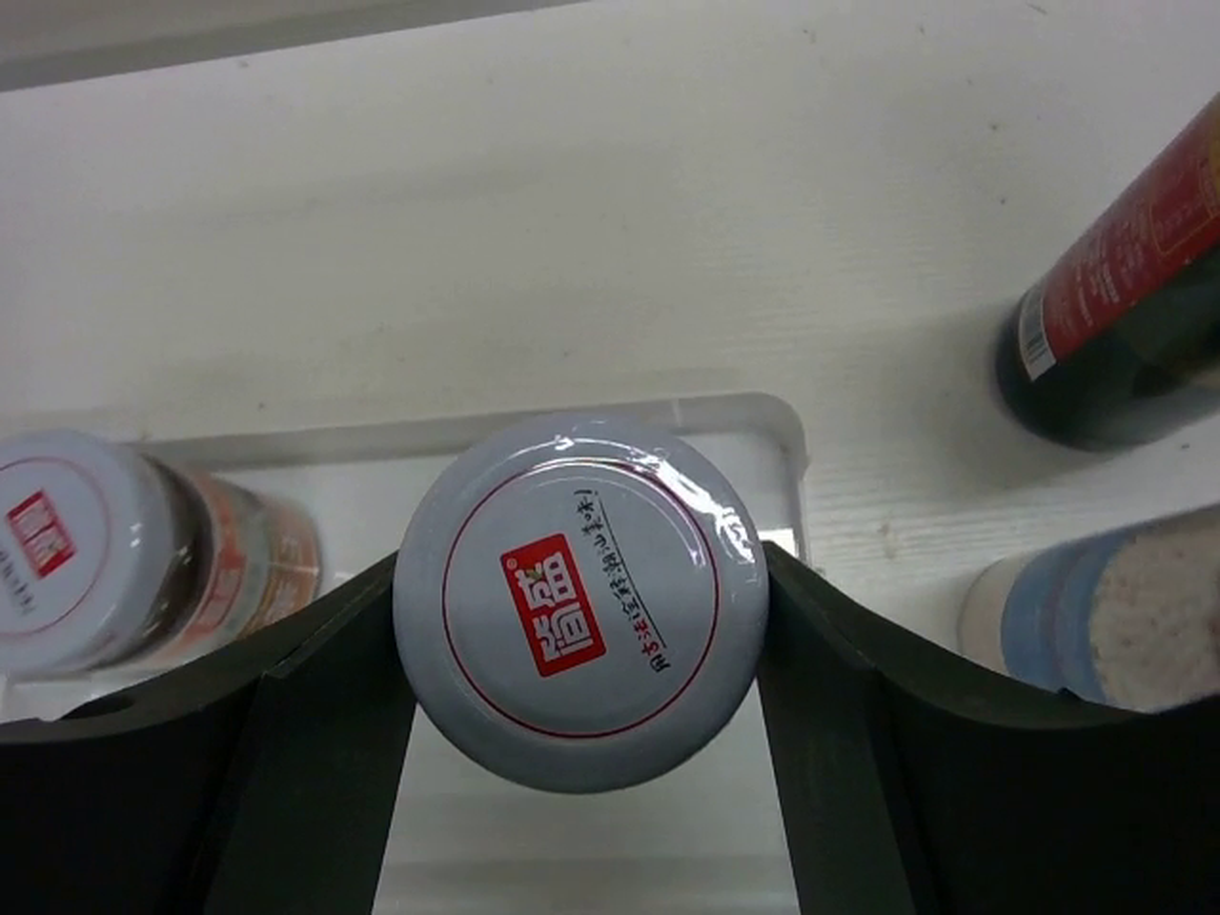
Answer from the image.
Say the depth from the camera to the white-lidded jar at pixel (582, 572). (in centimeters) 12.2
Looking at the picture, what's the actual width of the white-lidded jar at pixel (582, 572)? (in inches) 2.4
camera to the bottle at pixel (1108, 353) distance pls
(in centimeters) 20.0
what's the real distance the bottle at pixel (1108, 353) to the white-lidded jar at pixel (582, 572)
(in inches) 6.5
